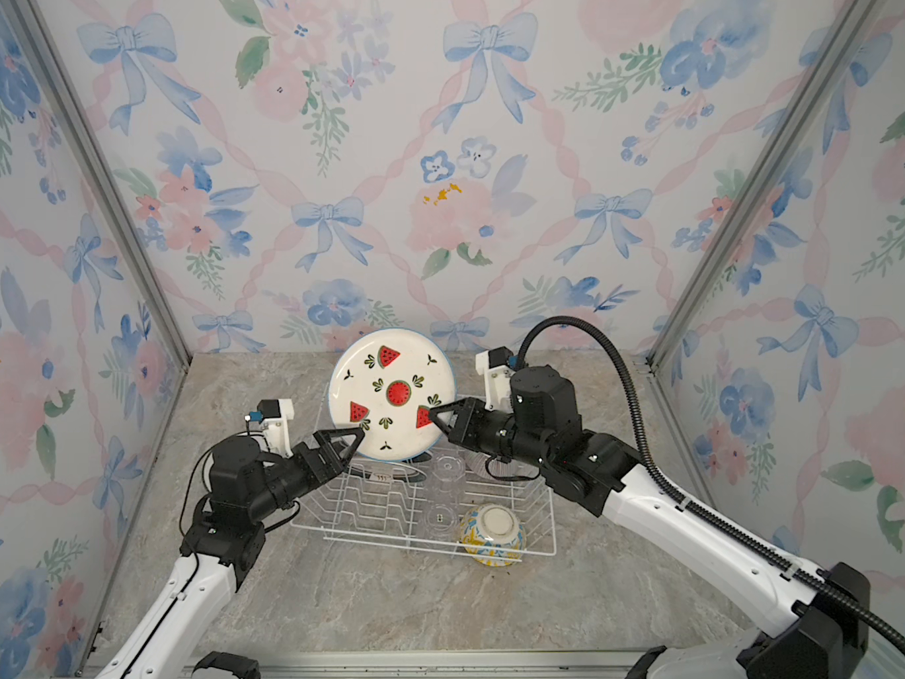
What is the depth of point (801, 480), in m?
0.82
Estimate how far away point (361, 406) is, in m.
0.77
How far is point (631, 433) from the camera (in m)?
1.09
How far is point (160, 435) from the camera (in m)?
1.15
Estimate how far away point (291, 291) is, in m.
1.11
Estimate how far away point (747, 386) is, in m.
0.96
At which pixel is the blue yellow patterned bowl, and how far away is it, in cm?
(489, 524), 87.1 cm
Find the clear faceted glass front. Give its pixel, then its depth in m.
(447, 496), 0.938 m
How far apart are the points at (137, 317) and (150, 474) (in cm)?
34.0
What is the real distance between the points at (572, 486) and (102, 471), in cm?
83.8
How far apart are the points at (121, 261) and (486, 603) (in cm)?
96.4
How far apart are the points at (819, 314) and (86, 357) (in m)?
1.23
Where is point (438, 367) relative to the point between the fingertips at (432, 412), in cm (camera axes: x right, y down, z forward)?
1.0, -6.7, 0.0
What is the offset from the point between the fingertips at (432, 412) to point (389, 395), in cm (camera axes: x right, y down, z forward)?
-6.4, -2.6, 2.2
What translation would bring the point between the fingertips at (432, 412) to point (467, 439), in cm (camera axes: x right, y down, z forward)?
3.8, 3.5, -9.8
